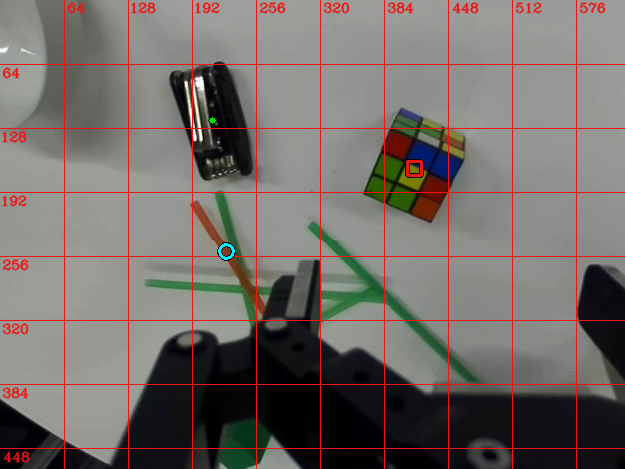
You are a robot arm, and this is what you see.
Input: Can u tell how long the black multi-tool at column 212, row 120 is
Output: 8.6 cm
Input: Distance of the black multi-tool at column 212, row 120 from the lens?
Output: 36.6 cm
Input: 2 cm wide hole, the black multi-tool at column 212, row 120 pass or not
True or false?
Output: false
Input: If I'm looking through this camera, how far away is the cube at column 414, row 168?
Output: 32.3 cm
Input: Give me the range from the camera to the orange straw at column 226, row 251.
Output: 43.9 cm
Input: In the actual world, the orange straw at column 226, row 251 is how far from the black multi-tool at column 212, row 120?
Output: 12.7 cm
